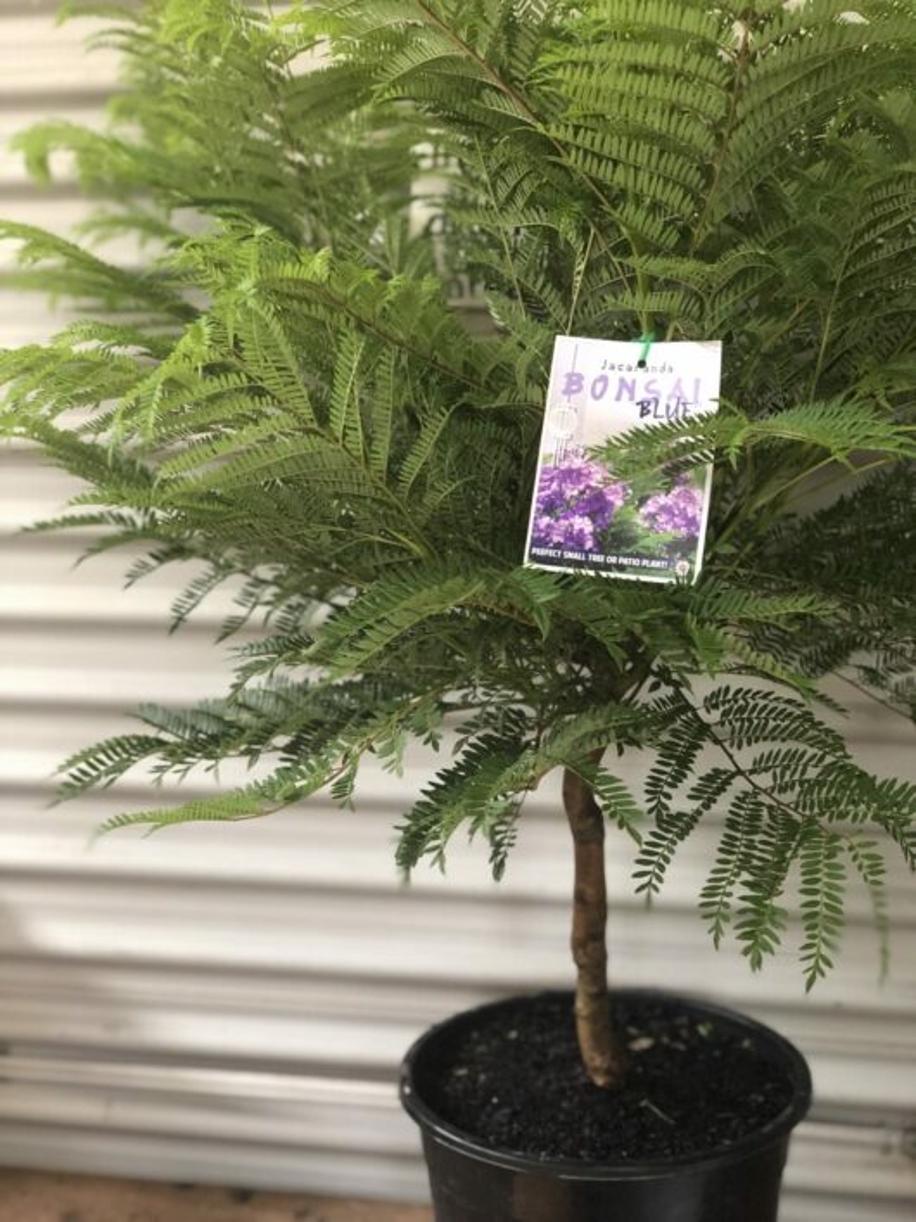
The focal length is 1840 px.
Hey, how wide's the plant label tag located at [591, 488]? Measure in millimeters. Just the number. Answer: 102
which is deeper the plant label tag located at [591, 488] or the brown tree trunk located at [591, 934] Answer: brown tree trunk
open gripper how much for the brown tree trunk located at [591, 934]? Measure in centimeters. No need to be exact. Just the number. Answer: 2
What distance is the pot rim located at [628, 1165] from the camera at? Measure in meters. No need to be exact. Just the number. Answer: 1.24
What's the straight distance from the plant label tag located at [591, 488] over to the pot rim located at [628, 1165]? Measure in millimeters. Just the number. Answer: 472
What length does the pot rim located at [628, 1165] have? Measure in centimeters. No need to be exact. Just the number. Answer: 28
